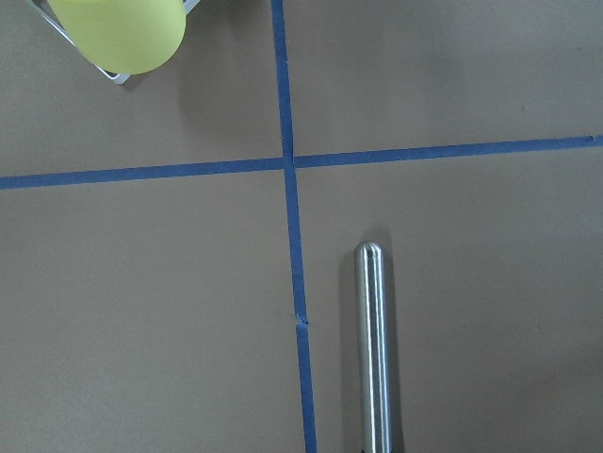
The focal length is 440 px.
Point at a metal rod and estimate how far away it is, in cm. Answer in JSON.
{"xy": [369, 254], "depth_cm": 36.0}
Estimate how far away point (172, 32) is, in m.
0.277
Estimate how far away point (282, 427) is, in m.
0.377
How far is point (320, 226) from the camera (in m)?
0.373
